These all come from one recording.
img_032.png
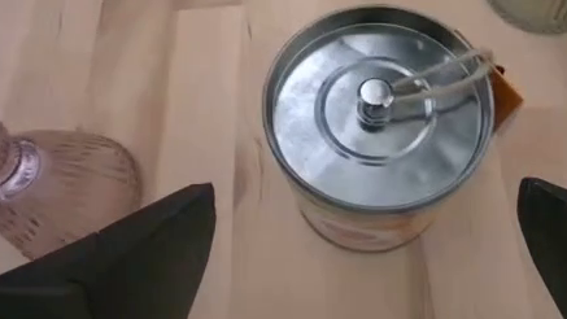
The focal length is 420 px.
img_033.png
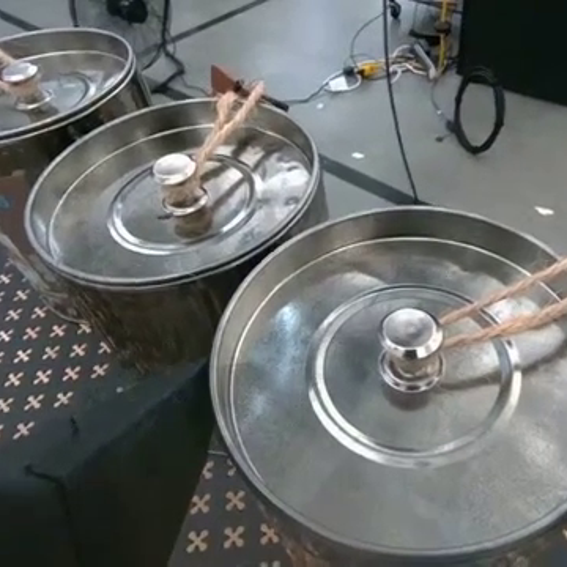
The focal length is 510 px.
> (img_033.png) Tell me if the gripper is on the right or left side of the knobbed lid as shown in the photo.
Right.
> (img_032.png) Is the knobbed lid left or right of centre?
Right.
